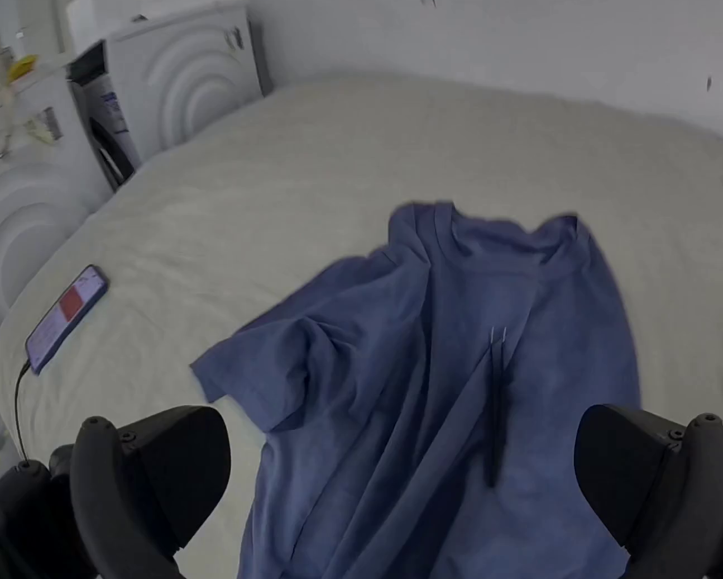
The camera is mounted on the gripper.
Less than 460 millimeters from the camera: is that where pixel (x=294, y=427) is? Yes
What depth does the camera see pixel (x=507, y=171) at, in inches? About 15.6 inches
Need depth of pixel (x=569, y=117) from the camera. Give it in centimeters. About 56.2 centimeters
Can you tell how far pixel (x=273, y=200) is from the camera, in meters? About 0.396 meters
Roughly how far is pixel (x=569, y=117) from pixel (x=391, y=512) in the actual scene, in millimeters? About 823 millimeters
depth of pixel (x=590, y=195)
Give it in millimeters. About 343 millimeters
